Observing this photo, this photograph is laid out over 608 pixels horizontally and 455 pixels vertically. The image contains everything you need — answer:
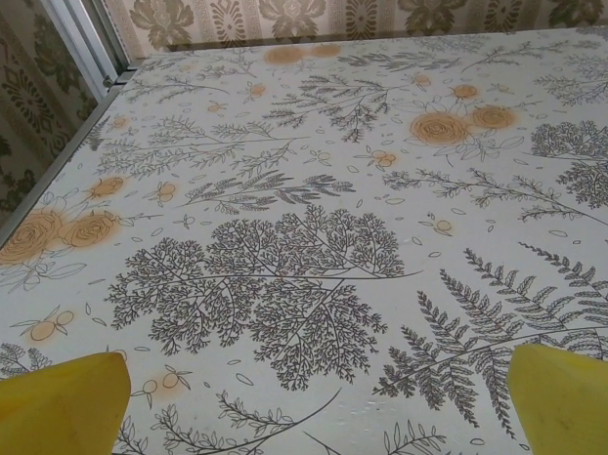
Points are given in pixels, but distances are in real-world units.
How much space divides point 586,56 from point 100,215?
403mm

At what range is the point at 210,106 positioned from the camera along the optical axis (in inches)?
12.65

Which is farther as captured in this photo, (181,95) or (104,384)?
(181,95)

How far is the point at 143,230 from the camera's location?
0.232m

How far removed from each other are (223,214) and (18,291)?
11.9 centimetres

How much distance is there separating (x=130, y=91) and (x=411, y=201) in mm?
282

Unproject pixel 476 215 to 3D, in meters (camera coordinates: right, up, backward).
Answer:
(0.098, 0.007, -0.214)

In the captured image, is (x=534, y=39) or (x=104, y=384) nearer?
(x=104, y=384)

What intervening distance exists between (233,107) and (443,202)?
18.9 centimetres

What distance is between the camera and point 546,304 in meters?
0.174

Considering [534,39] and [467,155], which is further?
[534,39]

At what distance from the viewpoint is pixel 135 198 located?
0.829 ft

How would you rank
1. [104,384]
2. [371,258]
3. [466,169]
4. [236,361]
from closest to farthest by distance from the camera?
[104,384], [236,361], [371,258], [466,169]

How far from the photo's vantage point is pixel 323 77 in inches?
13.22

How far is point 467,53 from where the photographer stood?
34.0cm

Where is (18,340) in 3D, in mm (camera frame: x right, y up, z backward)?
(-143, -56, -190)

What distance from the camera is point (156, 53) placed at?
0.407 m

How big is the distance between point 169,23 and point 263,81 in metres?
0.162

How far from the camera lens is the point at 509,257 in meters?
0.193

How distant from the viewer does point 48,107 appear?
1.223 ft

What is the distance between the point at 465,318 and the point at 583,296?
0.057 metres

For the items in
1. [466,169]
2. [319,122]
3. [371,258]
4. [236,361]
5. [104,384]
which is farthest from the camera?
[319,122]

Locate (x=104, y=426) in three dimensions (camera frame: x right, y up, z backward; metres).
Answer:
(-0.045, -0.045, -0.086)
